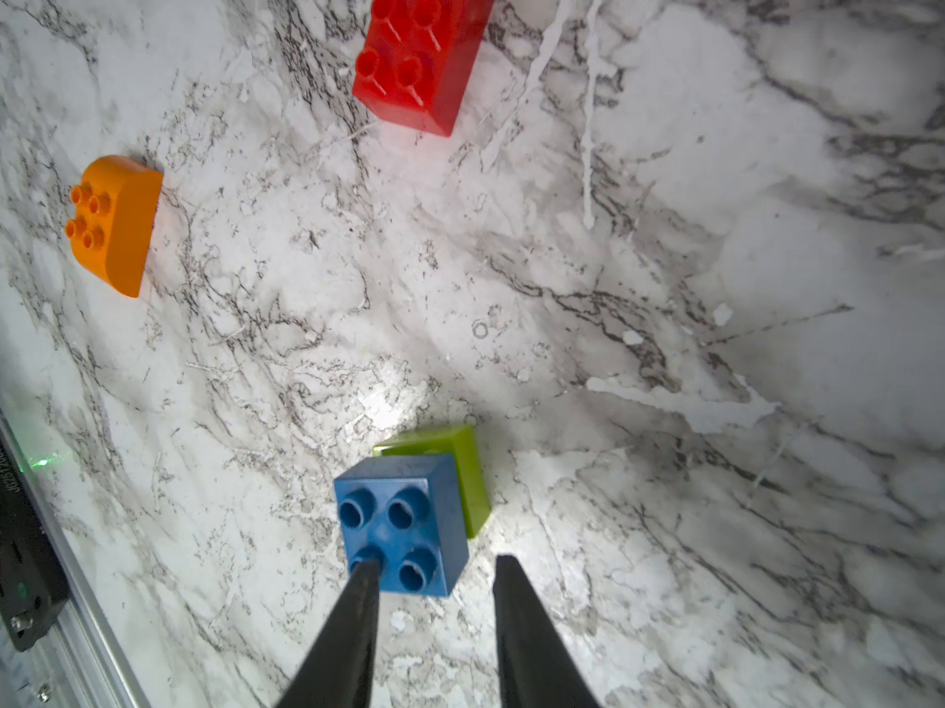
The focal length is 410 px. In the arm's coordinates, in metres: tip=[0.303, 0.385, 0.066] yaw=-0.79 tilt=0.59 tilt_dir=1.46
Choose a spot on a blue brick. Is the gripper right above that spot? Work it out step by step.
Blue brick: at (400, 507)
Going straight down, the gripper lands at: (468, 542)
Offset right in the picture ≈ -0.016 m
Offset up in the picture ≈ 0.011 m
Picture right, in the arm's axes = (cos(yaw), sin(yaw)) = (cos(-0.79), sin(-0.79)) = (0.704, -0.710)
Picture up, in the arm's axes = (-sin(yaw), cos(yaw)) = (0.710, 0.704)
Move = offset right · picture right + offset up · picture up = -0.016 · (0.704, -0.710) + 0.011 · (0.710, 0.704) = (-0.003, 0.019) m
Goal = tip + move = (0.303, 0.385) + (-0.003, 0.019) = (0.300, 0.404) m
Length of the move = √((-0.003)² + 0.019²) = 0.019 m
Lined up (within 0.02 m)? 0.019 < 0.02, so yes
